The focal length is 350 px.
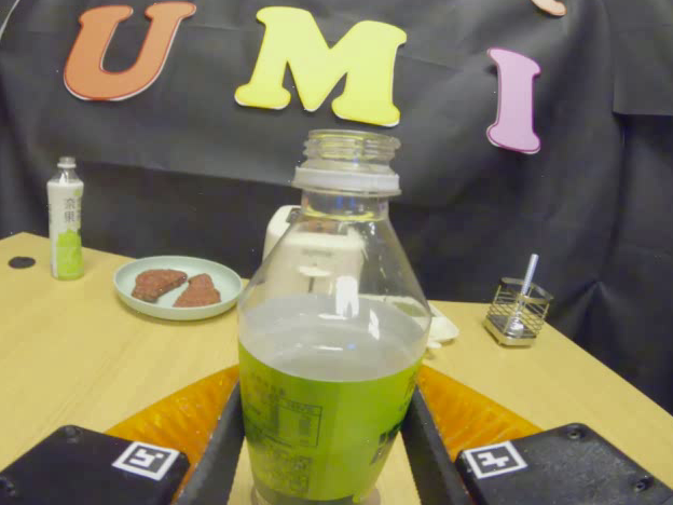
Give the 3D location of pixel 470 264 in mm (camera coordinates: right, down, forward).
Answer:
(303, 36, 747)

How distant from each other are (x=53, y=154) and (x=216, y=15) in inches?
19.84

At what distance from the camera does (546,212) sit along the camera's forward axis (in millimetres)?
738

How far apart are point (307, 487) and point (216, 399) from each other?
55 mm

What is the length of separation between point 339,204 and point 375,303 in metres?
0.03

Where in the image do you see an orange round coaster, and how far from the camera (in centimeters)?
[169,420], 9.5 centimeters

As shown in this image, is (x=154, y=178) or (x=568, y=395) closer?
(x=568, y=395)

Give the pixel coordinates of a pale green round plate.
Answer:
[129,292]

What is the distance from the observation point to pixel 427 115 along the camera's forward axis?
0.65 meters

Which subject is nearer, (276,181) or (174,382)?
(174,382)

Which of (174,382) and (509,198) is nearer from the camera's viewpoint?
(174,382)

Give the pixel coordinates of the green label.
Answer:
(330,435)

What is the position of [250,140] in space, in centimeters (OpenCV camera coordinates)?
(-16.5, -24.6, 62.5)

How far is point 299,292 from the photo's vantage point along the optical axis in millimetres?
99

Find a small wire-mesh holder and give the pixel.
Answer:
(516, 311)

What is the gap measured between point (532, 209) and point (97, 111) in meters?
1.01

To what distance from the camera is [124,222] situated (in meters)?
0.62

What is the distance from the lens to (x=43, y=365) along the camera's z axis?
0.762ft

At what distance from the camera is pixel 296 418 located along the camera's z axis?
0.10 metres

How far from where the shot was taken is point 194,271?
21.90 inches

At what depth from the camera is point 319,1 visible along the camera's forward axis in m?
0.57
